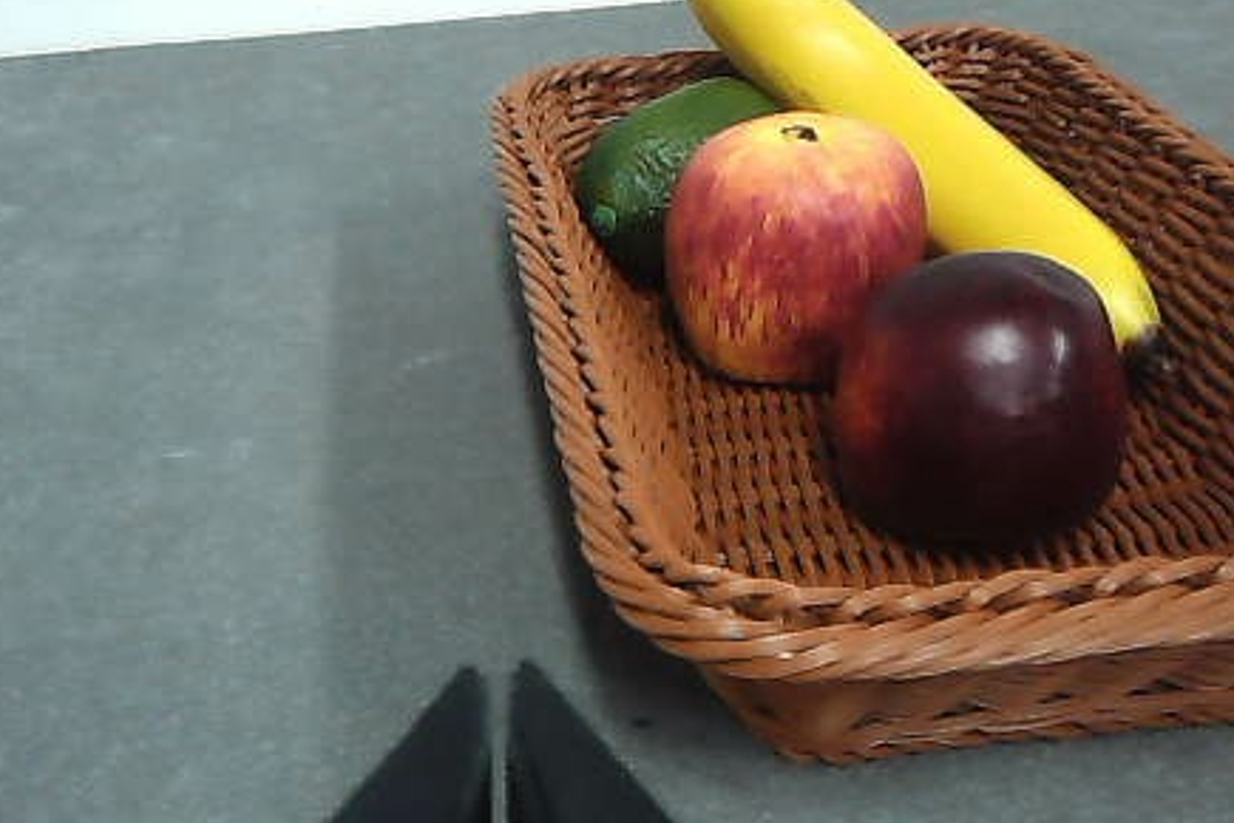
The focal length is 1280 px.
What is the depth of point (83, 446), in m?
0.372
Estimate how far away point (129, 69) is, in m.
0.663
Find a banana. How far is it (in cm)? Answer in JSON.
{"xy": [798, 38], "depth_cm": 39.6}
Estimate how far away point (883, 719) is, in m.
0.245
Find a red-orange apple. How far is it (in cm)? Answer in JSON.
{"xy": [798, 208], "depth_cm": 32.2}
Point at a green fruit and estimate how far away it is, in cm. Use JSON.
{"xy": [634, 166], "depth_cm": 38.8}
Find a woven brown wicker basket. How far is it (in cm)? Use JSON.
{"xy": [1221, 597], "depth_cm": 21.1}
